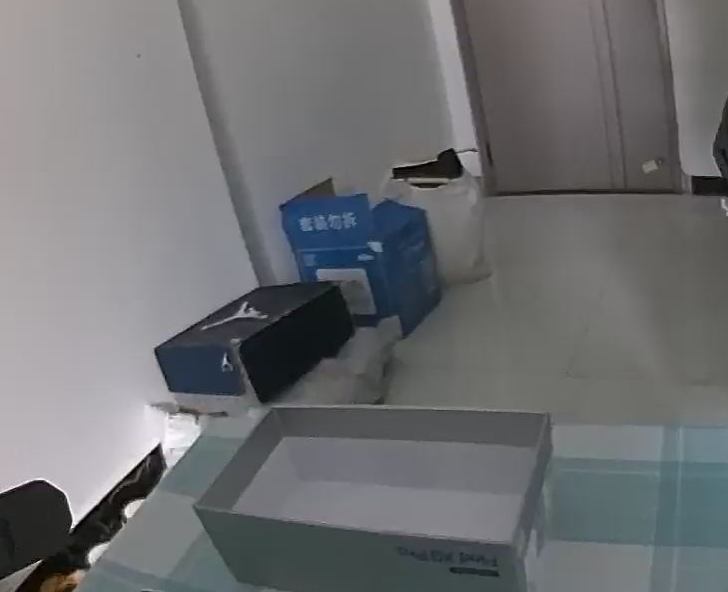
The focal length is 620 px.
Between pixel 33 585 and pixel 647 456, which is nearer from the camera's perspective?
pixel 647 456

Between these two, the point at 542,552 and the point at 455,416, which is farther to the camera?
the point at 455,416

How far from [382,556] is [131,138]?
1.158m

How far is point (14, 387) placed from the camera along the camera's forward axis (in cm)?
97.9

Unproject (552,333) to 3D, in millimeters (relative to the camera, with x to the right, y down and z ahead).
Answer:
(446, 83, 1414)

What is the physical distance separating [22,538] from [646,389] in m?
1.194

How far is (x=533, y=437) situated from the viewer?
32.4 centimetres

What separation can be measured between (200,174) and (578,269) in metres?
1.078

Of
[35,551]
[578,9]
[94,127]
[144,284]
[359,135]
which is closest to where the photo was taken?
[35,551]

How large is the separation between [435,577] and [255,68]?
151.3cm

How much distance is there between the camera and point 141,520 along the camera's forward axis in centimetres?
42.1

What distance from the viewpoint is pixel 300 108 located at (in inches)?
67.01

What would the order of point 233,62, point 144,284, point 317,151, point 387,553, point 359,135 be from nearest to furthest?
point 387,553
point 144,284
point 233,62
point 317,151
point 359,135

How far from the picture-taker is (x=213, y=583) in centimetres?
34.5

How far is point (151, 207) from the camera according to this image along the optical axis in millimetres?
1257

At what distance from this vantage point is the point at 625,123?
2.257 m

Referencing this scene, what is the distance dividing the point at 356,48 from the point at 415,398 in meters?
1.237

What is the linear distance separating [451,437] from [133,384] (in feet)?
3.301

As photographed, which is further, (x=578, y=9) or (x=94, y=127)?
(x=578, y=9)

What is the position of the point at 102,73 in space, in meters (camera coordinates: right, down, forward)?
(-0.541, -0.474, 1.134)

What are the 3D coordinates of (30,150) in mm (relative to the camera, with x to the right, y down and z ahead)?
(-622, -296, 1012)

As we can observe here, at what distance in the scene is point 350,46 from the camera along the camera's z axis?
190.6 centimetres

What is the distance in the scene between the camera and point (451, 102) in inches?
99.81
